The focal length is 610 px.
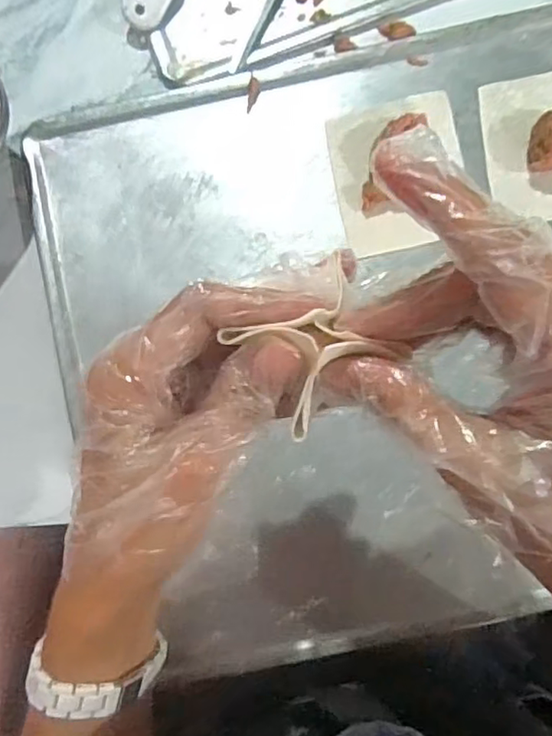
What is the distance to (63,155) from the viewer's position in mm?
369

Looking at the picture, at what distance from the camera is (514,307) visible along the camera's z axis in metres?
0.16

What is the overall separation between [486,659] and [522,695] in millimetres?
28

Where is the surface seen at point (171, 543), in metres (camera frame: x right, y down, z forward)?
(-0.036, 0.061, 0.207)

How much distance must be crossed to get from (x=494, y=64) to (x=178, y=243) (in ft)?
0.69

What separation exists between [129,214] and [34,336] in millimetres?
90

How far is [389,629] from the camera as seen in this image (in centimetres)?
32.6

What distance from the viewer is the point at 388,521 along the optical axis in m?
0.34

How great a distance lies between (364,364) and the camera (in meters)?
0.20

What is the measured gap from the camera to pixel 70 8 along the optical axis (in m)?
0.39

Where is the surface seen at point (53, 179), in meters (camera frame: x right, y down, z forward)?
(-0.130, -0.108, 0.367)

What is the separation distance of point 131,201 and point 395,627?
0.28 m

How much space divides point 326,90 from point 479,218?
24.9 centimetres

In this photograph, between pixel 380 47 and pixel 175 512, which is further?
pixel 380 47

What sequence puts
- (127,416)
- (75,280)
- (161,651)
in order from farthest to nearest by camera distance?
(75,280)
(161,651)
(127,416)

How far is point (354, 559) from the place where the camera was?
334 mm

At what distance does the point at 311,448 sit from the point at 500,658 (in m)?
0.19

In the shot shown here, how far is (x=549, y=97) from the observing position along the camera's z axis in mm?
367

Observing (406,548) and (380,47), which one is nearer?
(406,548)

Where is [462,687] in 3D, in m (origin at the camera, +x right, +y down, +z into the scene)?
(0.122, 0.209, 0.385)

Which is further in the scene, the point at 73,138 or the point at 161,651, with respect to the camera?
the point at 73,138

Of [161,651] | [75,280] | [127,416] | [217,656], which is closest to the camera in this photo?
[127,416]

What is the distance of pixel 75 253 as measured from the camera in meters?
0.36
